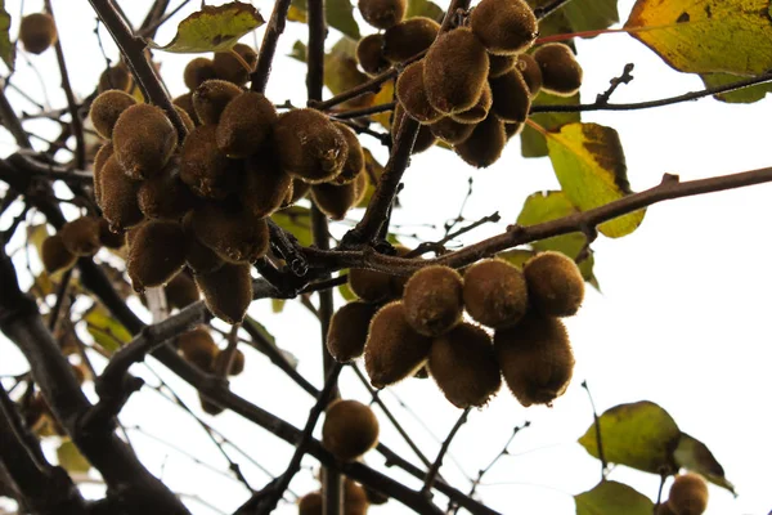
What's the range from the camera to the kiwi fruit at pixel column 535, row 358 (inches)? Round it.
The camera is 29 inches from the kiwi fruit at pixel column 535, row 358.
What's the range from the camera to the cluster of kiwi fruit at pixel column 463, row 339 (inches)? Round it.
The camera is 30 inches from the cluster of kiwi fruit at pixel column 463, row 339.
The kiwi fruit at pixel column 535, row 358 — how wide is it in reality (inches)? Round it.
Around 2 inches, I'd say.
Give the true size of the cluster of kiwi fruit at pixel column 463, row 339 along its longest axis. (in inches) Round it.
I'd guess 6 inches.
